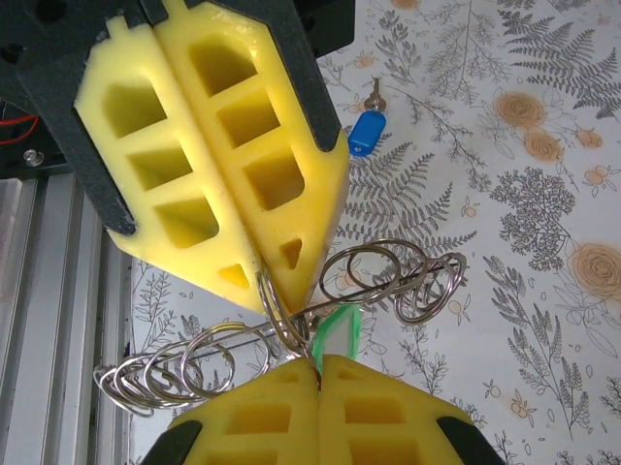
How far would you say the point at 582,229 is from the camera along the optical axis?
0.262 m

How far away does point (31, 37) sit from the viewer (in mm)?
71

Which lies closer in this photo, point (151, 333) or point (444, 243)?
point (151, 333)

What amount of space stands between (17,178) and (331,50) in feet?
0.950

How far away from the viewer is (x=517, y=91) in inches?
12.82

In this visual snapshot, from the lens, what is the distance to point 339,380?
0.078 metres

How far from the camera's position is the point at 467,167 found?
28.9 cm

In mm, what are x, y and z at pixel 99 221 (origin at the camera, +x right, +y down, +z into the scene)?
(-160, -8, 281)

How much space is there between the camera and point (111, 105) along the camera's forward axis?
0.072 meters

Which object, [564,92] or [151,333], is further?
[564,92]

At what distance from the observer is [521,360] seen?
0.729 feet

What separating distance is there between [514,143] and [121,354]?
0.326 meters

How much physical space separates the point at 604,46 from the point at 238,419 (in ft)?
1.476

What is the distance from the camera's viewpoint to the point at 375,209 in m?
0.274

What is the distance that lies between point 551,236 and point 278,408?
0.257 m

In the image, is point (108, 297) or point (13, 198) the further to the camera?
point (13, 198)

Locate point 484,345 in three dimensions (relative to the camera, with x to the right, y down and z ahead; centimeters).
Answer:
(10.3, 6.8, 22.7)
